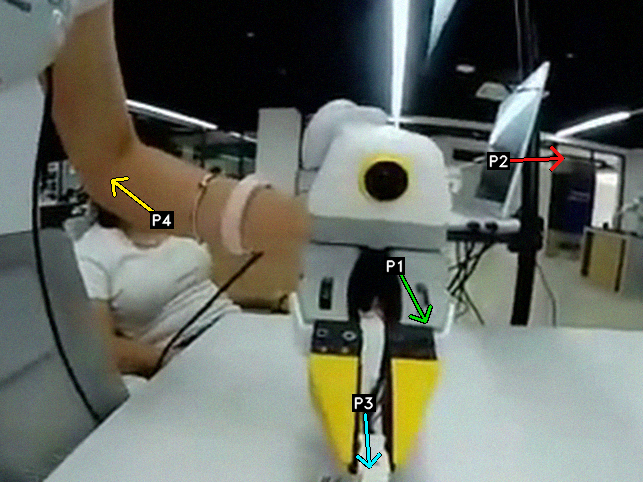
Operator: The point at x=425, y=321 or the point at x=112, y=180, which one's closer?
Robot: the point at x=425, y=321
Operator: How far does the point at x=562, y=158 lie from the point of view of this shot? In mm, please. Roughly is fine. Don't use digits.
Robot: four thousand six hundred ninety-one millimetres
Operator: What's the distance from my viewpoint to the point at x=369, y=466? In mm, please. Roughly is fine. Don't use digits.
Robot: one hundred thirty-three millimetres
